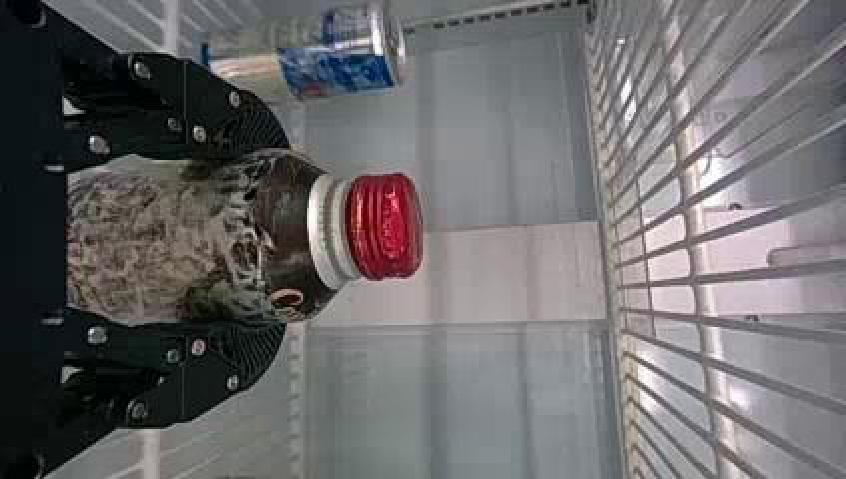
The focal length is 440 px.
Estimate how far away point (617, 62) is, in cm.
29.9
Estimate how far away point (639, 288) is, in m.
0.282
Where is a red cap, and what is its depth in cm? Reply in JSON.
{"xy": [392, 240], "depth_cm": 12.7}
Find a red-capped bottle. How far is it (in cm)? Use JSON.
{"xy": [236, 242], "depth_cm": 12.8}
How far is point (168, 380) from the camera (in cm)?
11.0
